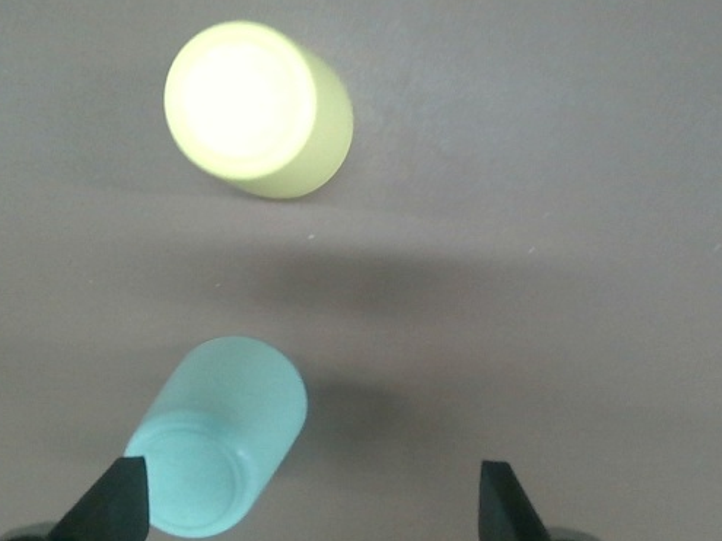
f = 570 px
[INFO] camera depth of the spot at (254,126): 20.5 centimetres
[INFO] range to the spot at (592,34): 27.2 centimetres
[INFO] depth at the spot at (678,223): 28.5 centimetres
